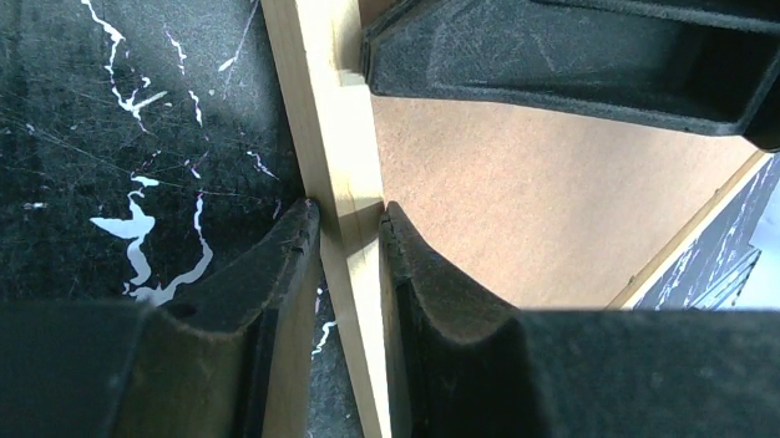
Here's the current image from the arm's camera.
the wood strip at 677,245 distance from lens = 38.4 cm
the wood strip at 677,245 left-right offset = Right 23.4 cm
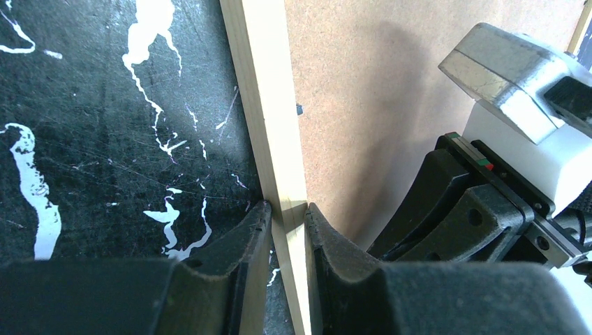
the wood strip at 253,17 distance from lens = 9.7 cm
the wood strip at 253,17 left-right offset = Left 1.0 cm
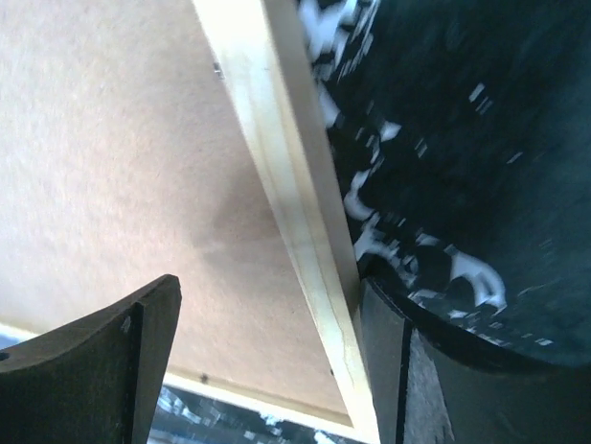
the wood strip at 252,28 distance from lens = 9.4 cm
